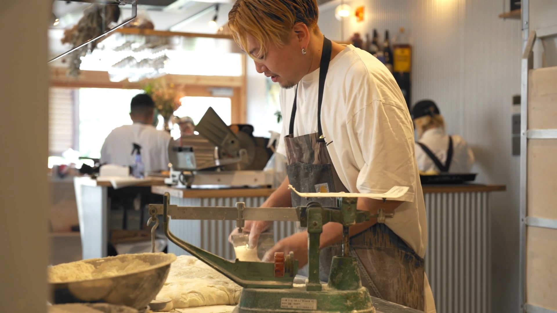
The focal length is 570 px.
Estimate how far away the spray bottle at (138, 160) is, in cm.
479.3
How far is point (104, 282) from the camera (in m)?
1.00
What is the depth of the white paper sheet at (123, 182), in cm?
419.5
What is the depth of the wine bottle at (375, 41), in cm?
619.9
